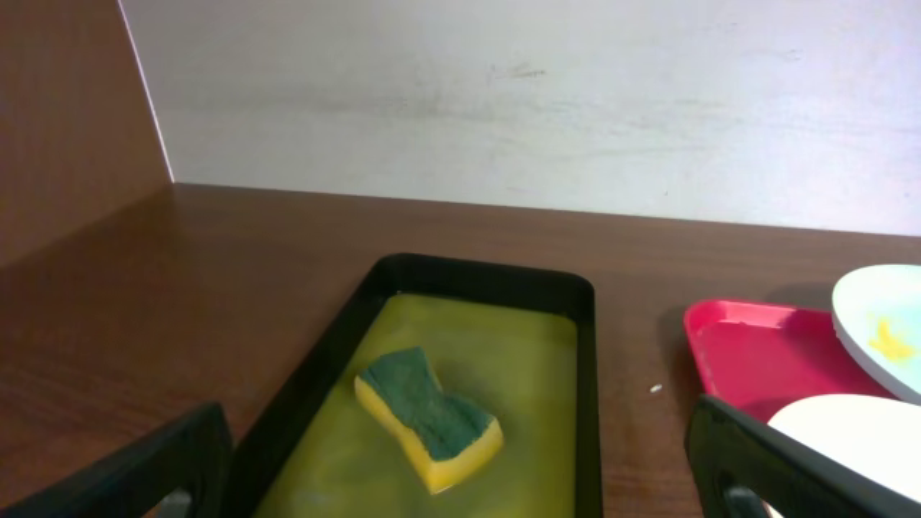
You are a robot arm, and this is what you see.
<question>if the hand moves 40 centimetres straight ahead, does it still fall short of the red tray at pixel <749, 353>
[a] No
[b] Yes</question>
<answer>[a]</answer>
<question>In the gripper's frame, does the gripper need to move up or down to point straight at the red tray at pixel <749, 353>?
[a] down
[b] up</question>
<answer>[a]</answer>
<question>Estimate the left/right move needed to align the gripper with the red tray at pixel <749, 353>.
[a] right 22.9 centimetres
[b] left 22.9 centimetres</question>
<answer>[a]</answer>
